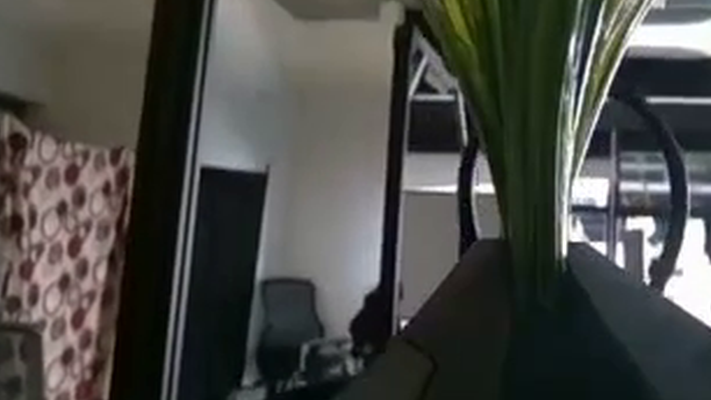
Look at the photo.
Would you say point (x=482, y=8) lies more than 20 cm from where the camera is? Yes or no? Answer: no
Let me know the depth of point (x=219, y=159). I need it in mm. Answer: 4229 mm or so.
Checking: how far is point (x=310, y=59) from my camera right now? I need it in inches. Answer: The depth is 185.8 in.
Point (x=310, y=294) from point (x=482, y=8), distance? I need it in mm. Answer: About 4462 mm.
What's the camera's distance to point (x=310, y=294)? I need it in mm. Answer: Maybe 4527 mm.
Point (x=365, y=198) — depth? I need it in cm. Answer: 456.1 cm.
